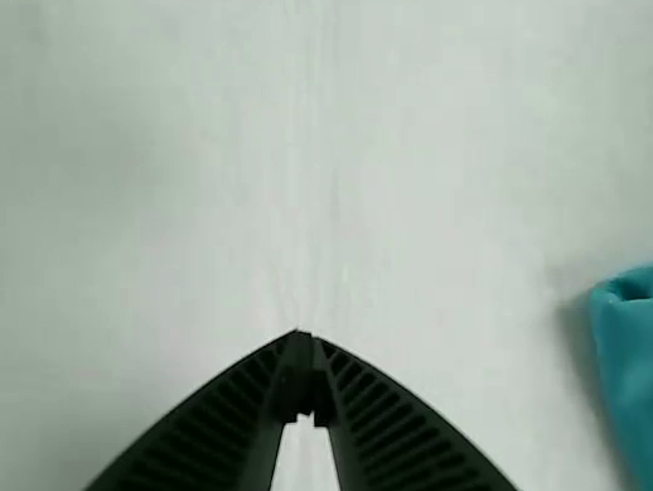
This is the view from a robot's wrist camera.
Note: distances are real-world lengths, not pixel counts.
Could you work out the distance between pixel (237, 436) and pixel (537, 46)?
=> Around 17.0cm.
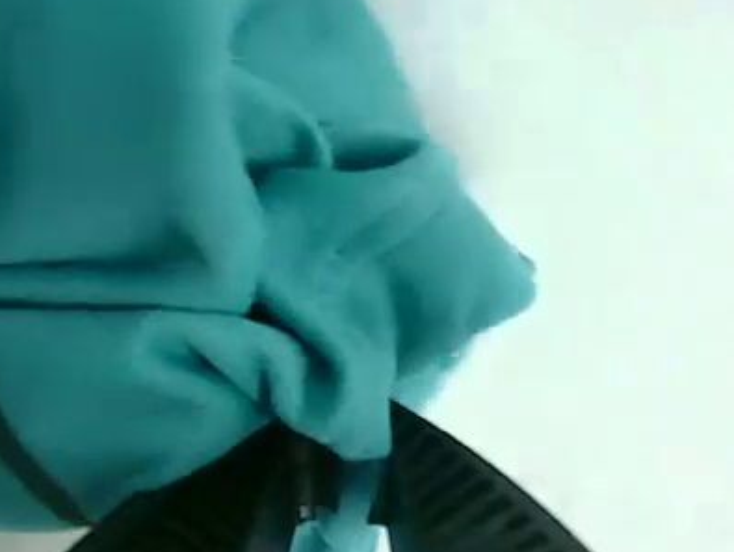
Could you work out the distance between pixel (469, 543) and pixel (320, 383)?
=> Around 3.7cm.
